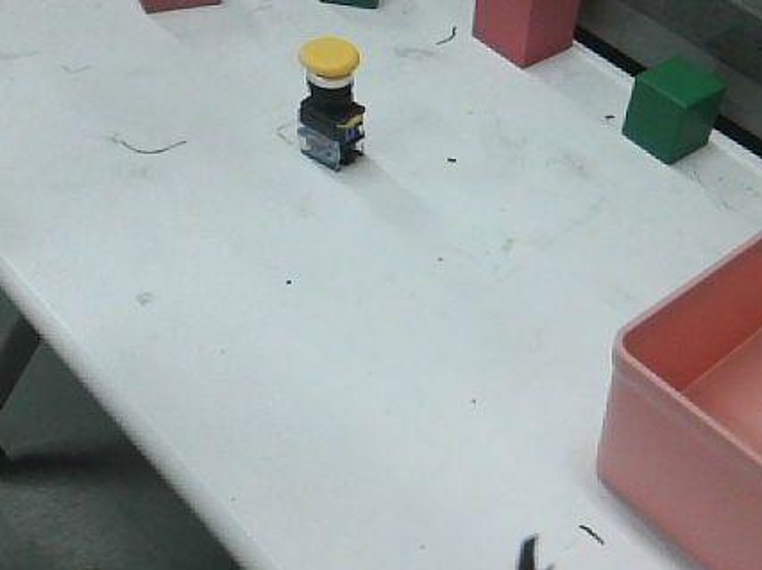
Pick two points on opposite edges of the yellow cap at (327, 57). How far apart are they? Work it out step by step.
True span ≈ 3.6 cm
Edge pixels: (299, 57), (358, 57)
Span in the image = 358 - 299 = 59 px
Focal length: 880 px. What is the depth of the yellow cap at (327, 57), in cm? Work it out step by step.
Distance from the camera = focal length * true span / span in the image = 880 * 3.6 / 59 = 53.7 cm
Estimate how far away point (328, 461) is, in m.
0.456
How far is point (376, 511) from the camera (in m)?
0.442
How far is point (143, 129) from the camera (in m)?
0.600
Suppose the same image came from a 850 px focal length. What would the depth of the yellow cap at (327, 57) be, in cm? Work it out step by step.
Distance from the camera = focal length * true span / span in the image = 850 * 3.6 / 59 = 51.9 cm
